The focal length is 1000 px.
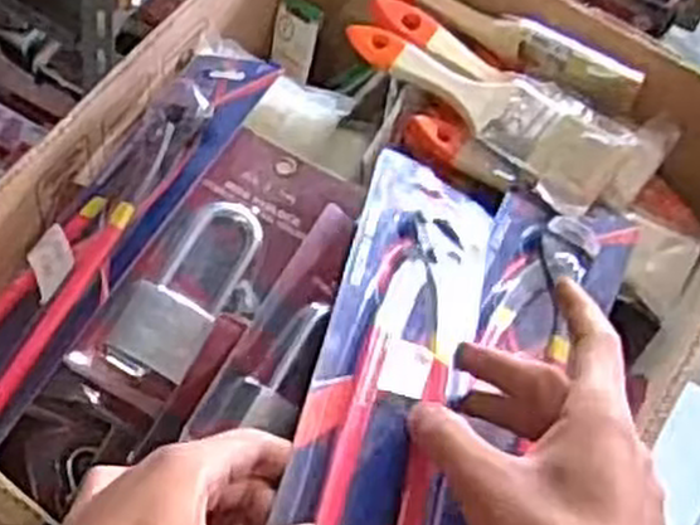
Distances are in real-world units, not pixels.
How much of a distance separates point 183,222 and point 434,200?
147 mm

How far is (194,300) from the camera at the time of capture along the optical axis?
1.724ft

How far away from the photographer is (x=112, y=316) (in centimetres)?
50.9

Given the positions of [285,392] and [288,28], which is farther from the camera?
[288,28]

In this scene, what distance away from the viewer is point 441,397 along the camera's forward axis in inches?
19.57

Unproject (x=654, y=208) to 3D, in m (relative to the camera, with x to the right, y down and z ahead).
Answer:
(0.186, -0.033, 0.673)

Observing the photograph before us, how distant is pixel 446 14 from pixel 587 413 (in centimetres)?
34.0

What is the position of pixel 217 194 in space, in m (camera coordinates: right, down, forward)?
(-0.075, -0.038, 0.551)

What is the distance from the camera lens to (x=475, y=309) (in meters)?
0.558

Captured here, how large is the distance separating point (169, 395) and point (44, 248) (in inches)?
4.50

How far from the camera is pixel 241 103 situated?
1.835 ft

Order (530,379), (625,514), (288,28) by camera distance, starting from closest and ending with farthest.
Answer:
(625,514) → (530,379) → (288,28)

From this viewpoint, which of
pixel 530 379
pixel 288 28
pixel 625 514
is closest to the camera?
pixel 625 514

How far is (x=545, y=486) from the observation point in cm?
41.1

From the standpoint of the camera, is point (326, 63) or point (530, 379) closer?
point (530, 379)

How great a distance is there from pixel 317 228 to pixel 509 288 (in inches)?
4.69

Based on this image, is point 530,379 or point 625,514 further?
point 530,379

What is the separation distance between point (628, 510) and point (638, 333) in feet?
0.731

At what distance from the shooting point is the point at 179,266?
529 millimetres

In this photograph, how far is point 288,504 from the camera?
1.411 feet

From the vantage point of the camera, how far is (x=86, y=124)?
1.833 ft

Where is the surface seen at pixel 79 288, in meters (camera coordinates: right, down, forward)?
(-0.143, 0.014, 0.513)

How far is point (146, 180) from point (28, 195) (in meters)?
0.067
